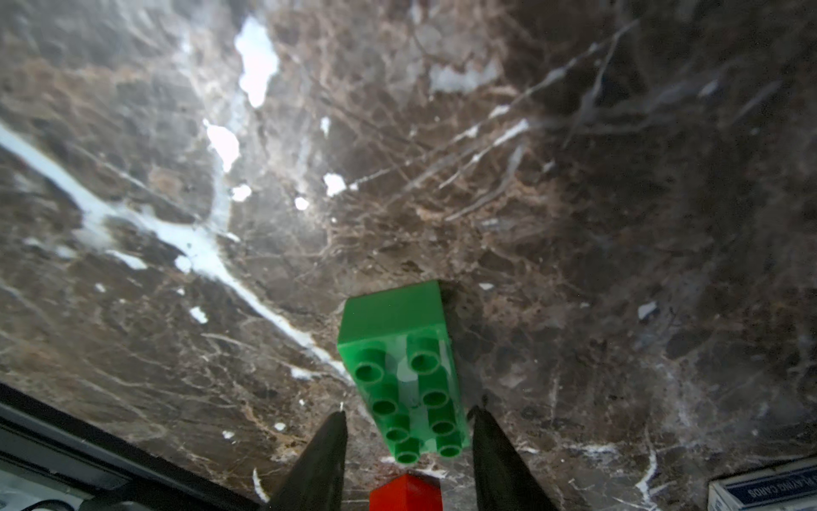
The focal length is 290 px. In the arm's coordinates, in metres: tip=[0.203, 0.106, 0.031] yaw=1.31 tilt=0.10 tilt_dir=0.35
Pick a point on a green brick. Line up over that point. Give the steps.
Green brick: pixel (393, 319)
Going straight down, the gripper lands at: (406, 426)
Error right in the image ≈ -0.003 m
Error up in the image ≈ 0.037 m
Image right, in the arm's axes = (cos(yaw), sin(yaw)) = (cos(1.31), sin(1.31)) = (0.258, 0.966)
Image up, in the arm's axes = (-sin(yaw), cos(yaw)) = (-0.966, 0.258)
Move = error right × image right + error up × image up = -0.003 × (0.258, 0.966) + 0.037 × (-0.966, 0.258) = (-0.037, 0.007) m
Target = tip + move = (0.203, 0.106) + (-0.037, 0.007) = (0.166, 0.113) m
Distance to move = √((-0.037)² + 0.007²) = 0.038 m
Lined up before the move (within 0.02 m)? 0.038 ≥ 0.02, so no
